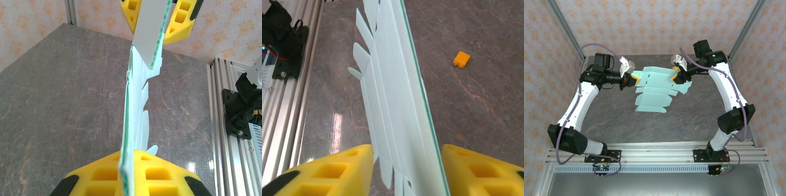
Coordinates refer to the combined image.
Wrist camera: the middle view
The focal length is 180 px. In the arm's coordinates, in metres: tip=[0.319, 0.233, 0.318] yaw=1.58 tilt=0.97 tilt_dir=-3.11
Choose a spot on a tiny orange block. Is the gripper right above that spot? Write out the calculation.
Tiny orange block: at (462, 58)
Spot straight below the gripper: (411, 177)
Error right in the picture ≈ 0.140 m
Error up in the picture ≈ 0.286 m
Picture right, in the arm's axes = (cos(yaw), sin(yaw)) = (cos(1.58), sin(1.58)) = (-0.009, 1.000)
Picture up, in the arm's axes = (-sin(yaw), cos(yaw)) = (-1.000, -0.009)
Move = error right * picture right + error up * picture up = 0.140 * (-0.009, 1.000) + 0.286 * (-1.000, -0.009) = (-0.287, 0.137) m
Target = tip + move = (0.319, 0.233) + (-0.287, 0.137) = (0.032, 0.370) m
Distance to move = sqrt((-0.287)^2 + 0.137^2) = 0.318 m
Lined up (within 0.02 m)? 0.318 >= 0.02, so no
